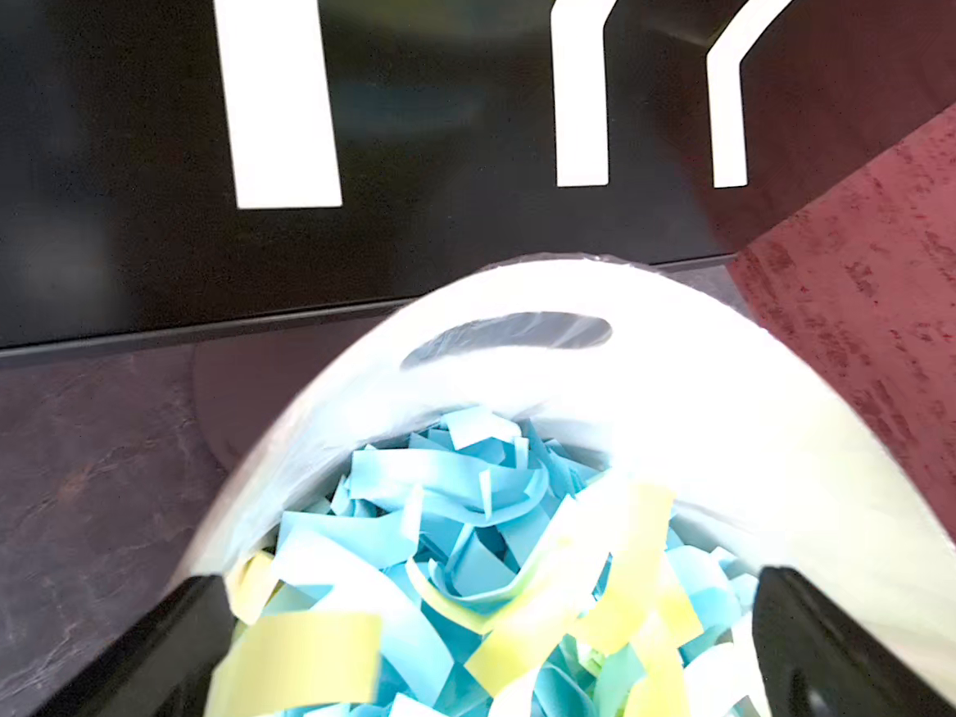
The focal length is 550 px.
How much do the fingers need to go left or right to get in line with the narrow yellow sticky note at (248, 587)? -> left: 8.7 centimetres
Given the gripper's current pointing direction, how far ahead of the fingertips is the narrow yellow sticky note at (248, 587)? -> 6.7 centimetres
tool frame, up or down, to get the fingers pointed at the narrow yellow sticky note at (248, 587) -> down
